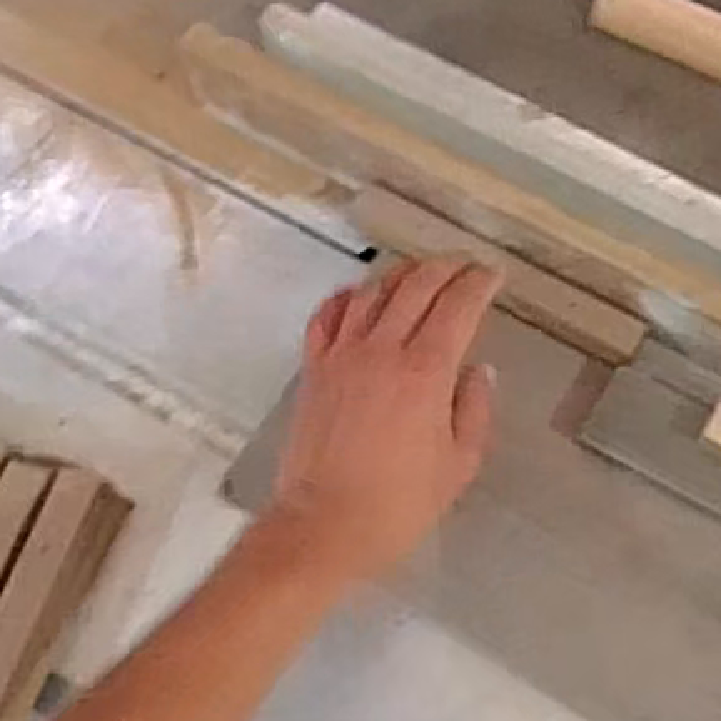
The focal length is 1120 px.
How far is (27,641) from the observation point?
1.795 ft

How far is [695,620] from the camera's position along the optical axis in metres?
0.533

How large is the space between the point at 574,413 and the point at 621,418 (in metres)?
0.024

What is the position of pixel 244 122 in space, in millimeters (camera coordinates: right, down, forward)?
(-64, -136, 653)

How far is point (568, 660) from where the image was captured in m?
0.539

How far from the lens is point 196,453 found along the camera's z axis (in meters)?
0.608

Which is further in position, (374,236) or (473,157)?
(374,236)

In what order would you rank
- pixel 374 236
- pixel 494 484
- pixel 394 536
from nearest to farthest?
pixel 394 536
pixel 494 484
pixel 374 236

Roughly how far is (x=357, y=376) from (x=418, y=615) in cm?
13.2

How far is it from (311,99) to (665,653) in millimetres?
343

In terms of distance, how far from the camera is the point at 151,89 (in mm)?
686

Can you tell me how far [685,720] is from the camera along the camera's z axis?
1.714ft

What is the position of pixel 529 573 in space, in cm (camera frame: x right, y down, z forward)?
(8.5, 10.6, 55.1)

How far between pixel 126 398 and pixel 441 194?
0.201 meters

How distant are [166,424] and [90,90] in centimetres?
21.2

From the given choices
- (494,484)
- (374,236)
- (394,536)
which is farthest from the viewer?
(374,236)

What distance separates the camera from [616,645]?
537 mm

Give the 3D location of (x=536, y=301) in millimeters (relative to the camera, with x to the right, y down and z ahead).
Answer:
(94, -32, 591)

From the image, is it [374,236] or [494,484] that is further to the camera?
[374,236]

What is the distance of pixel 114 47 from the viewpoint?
69.9 centimetres

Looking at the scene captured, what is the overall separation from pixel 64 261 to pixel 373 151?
18.7 cm

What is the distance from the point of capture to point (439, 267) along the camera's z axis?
521 millimetres
